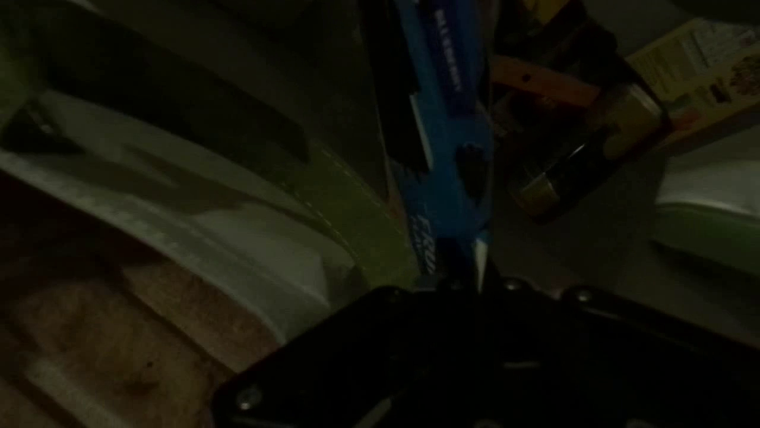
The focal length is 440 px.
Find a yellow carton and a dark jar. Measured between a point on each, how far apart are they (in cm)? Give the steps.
Yellow carton: pixel (700, 71), depth ≈ 39.2 cm
Dark jar: pixel (588, 155), depth ≈ 39.4 cm
Difference in the image plane ≈ 12.4 cm
Depth difference = 39.4 - 39.2 = 0.2 cm
Total distance = √(difference in the image plane² + depth difference²) = √(12.4² + 0.2²) = 12.4 cm
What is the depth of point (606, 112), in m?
0.383
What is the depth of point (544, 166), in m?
0.412
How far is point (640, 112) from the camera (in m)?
0.370
